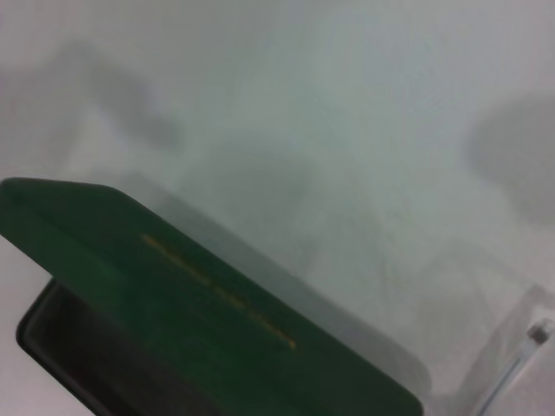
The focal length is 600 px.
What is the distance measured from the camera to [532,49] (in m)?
0.24

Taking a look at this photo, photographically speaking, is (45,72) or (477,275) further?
(45,72)

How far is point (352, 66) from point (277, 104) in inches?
1.44

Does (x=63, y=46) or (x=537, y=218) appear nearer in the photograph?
(x=537, y=218)

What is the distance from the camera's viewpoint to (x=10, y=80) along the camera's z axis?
1.000 ft

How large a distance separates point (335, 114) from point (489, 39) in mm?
72

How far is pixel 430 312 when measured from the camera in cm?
22.5

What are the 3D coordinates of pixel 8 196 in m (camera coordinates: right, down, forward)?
(-0.080, -0.003, 0.182)

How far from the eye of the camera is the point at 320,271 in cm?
24.0

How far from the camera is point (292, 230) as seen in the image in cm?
24.9

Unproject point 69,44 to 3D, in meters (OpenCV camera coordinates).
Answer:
(-0.103, -0.082, 0.303)

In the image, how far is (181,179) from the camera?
0.27 metres

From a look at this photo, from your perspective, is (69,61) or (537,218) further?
(69,61)

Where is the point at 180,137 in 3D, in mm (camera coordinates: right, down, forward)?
(-44, -32, 273)

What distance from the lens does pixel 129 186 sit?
0.892ft

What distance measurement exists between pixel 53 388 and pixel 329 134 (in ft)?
0.52

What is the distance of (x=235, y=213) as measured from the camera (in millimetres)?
257

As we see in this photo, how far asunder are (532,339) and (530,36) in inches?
4.86

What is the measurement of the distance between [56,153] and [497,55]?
20.2 cm

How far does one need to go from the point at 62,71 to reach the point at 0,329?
0.12 m

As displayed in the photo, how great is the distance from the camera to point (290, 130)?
0.26 meters
